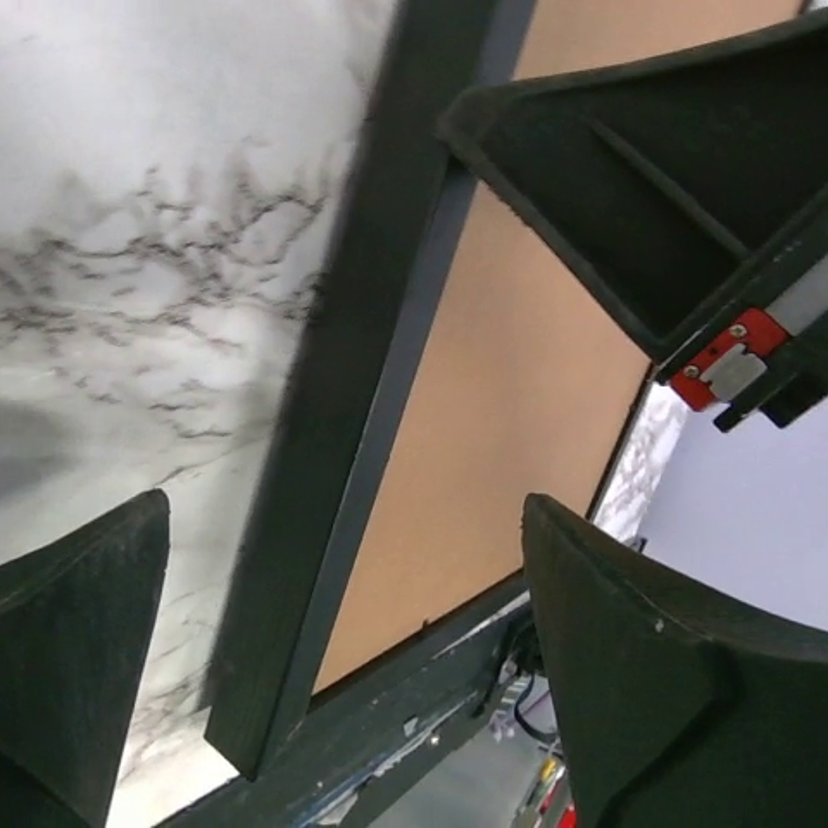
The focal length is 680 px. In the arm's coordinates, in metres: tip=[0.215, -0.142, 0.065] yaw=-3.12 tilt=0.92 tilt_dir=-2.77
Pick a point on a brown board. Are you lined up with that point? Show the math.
Brown board: at (528, 380)
Spot straight below the gripper: (188, 422)
Gap right in the picture ≈ 0.161 m
Gap up in the picture ≈ -0.054 m (measured parallel to the ground, though from here the point appears above the landing spot)
Picture right, in the arm's axes = (cos(yaw), sin(yaw)) = (cos(-3.12), sin(-3.12)) = (-1.000, -0.022)
Picture up, in the arm's axes = (-sin(yaw), cos(yaw)) = (0.022, -1.000)
Move = gap right · picture right + gap up · picture up = 0.161 · (-1.000, -0.022) + (-0.054) · (0.022, -1.000) = (-0.162, 0.050) m
Target = tip + move = (0.215, -0.142) + (-0.162, 0.050) = (0.053, -0.092) m
Distance to move = √((-0.162)² + 0.050²) = 0.170 m
Lined up (within 0.02 m)? 0.170 ≥ 0.02, so no
